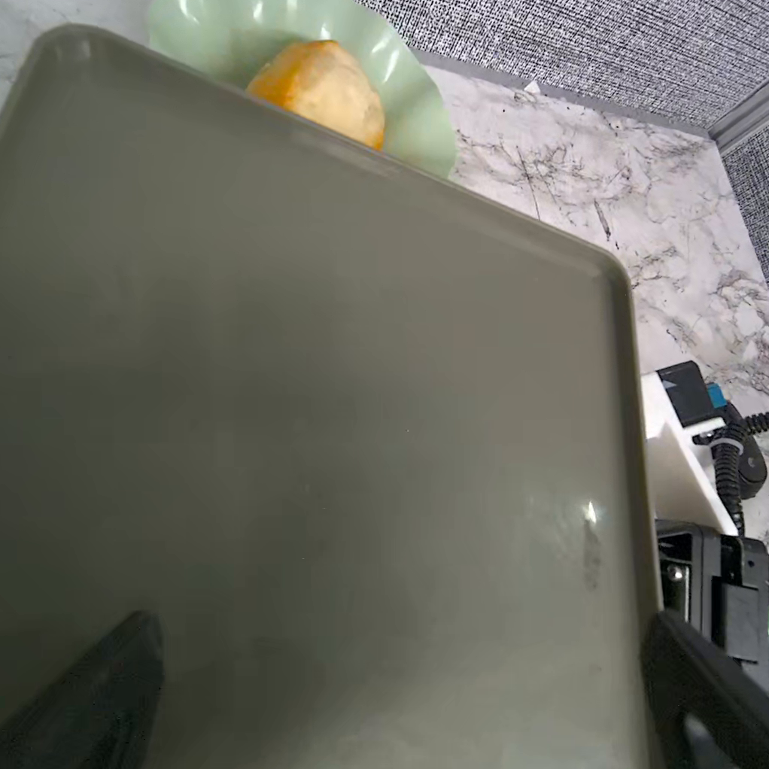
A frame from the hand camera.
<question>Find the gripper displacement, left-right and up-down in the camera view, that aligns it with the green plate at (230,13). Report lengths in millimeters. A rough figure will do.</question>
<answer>Left: 113 millimeters, up: 125 millimeters.</answer>
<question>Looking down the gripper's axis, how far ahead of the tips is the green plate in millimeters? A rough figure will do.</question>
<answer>357 millimeters.</answer>
